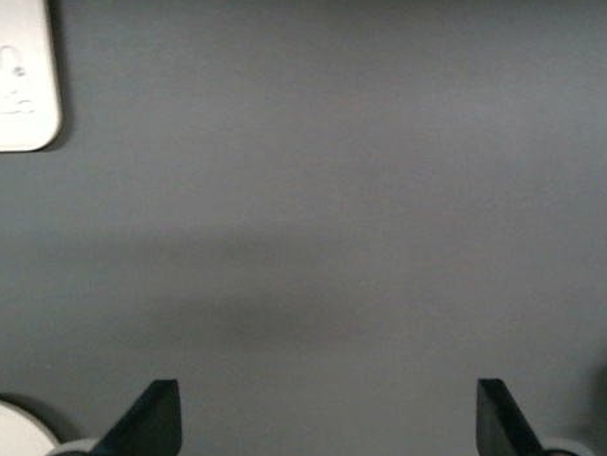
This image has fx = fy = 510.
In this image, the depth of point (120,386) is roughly 56.7 centimetres.
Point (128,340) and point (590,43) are 53.5 centimetres apart.
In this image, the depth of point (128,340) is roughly 55.4 centimetres.
